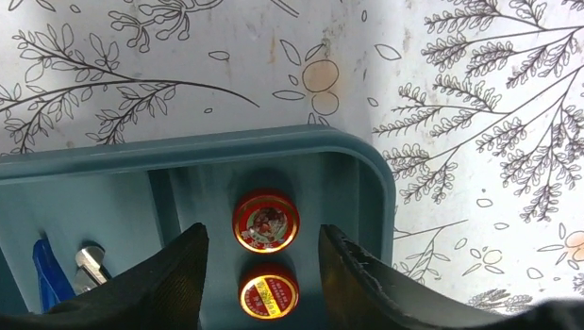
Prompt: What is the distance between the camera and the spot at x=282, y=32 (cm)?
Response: Approx. 13.8 centimetres

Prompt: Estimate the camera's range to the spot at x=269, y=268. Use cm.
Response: Approx. 16.6 centimetres

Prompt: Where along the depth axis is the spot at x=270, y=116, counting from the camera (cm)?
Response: Approx. 14.8 centimetres

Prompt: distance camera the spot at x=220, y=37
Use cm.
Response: Approx. 13.6 centimetres

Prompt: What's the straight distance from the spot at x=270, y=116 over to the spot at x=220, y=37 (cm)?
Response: Approx. 3.2 centimetres

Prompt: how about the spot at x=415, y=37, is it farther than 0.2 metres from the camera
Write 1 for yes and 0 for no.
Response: 0

